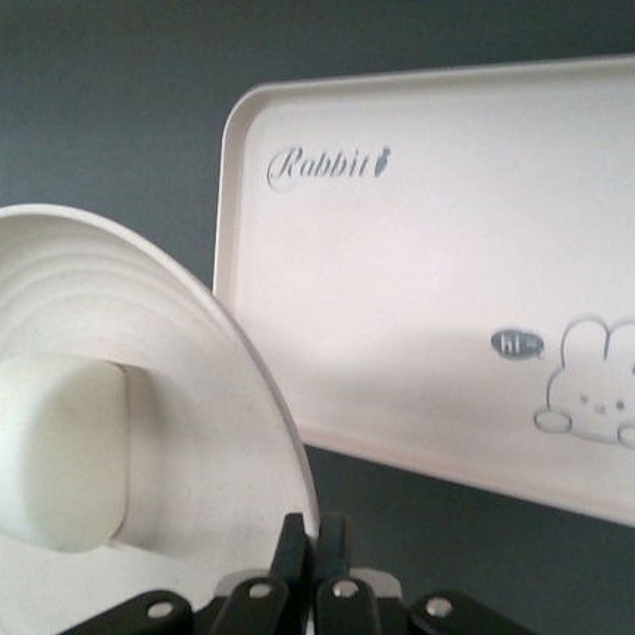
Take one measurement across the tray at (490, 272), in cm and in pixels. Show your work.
Physical size ≈ 22.4 cm
Opposite edges: (443, 476), (520, 66)
Size in pixels = √((520 - 443)² + (476 - 66)²) = 417 px
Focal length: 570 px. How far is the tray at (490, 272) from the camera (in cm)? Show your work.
Distance = focal length · physical size / size in pixels = 570 · 22.4 / 417 = 30.6 cm
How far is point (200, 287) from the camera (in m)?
0.142
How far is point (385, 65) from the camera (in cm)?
32.4
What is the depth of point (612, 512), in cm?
28.7
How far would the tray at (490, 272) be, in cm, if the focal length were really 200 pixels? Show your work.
Distance = focal length · physical size / size in pixels = 200 · 22.4 / 417 = 10.7 cm
